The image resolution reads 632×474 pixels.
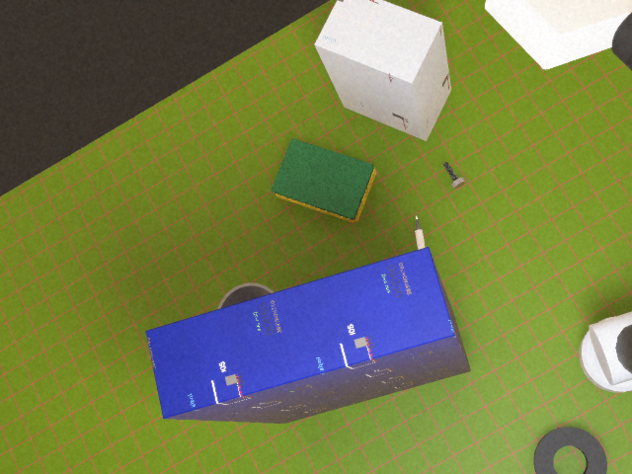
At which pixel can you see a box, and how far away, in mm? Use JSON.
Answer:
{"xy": [311, 346], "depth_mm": 563}

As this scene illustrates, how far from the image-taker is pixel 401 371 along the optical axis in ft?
2.24

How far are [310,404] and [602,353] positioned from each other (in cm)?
25.2

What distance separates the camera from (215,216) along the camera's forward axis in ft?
3.14

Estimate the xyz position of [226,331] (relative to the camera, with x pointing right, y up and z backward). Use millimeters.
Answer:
(-59, -62, -576)

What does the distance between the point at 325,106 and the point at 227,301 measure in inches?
10.13

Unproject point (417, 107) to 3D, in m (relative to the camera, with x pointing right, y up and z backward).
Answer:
(0.097, 0.125, -0.830)

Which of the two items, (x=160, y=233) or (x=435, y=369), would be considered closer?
(x=435, y=369)

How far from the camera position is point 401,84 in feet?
2.59

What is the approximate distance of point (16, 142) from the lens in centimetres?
183.4

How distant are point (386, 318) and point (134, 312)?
1.527ft

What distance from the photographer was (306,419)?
889mm

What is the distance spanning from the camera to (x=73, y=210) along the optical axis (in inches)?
39.15

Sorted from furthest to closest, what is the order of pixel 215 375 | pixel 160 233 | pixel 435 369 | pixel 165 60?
1. pixel 165 60
2. pixel 160 233
3. pixel 435 369
4. pixel 215 375

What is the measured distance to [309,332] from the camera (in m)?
0.56

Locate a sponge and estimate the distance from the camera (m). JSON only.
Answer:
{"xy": [324, 181], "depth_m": 0.915}

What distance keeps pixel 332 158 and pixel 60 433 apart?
0.41m

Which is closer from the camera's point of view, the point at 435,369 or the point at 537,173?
the point at 435,369

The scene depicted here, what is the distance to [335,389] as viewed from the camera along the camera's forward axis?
68.3cm
